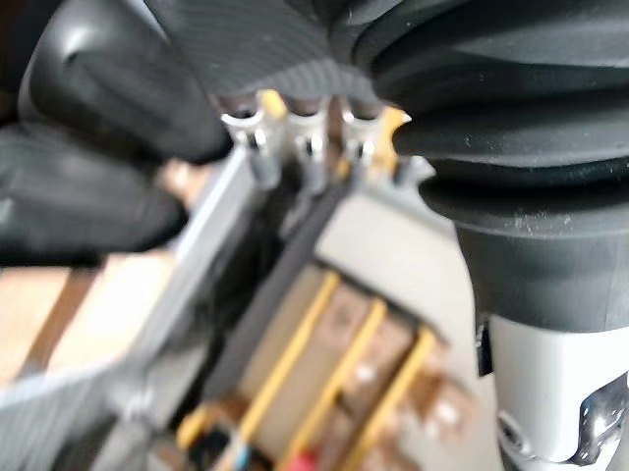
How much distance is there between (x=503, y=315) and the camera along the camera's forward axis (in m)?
0.071

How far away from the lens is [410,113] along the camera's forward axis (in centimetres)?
7.0

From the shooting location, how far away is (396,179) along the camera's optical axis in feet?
0.693

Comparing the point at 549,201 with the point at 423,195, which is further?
the point at 423,195

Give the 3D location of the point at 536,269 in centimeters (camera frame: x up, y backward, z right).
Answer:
(-0.5, -6.2, 4.4)

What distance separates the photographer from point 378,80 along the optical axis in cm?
7.0

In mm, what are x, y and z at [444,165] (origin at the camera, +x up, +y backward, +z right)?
(19, -70, 29)

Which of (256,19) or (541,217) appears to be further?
(256,19)

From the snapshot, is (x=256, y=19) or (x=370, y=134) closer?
(x=256, y=19)

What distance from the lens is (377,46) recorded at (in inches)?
2.53

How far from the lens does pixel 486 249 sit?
0.224 feet

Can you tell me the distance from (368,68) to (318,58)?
21mm

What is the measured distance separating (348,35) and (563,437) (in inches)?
3.93

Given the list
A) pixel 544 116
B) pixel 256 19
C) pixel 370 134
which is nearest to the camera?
pixel 544 116

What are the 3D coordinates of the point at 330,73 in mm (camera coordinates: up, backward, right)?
(52, -91, 2)

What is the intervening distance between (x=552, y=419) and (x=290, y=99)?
0.408 ft

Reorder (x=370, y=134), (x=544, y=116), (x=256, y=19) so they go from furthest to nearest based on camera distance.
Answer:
1. (x=370, y=134)
2. (x=256, y=19)
3. (x=544, y=116)

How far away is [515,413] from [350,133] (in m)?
0.128

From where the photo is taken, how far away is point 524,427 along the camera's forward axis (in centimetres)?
6.9

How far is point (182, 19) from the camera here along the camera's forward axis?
0.258 feet

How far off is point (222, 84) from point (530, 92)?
0.089 metres

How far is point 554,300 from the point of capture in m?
0.061
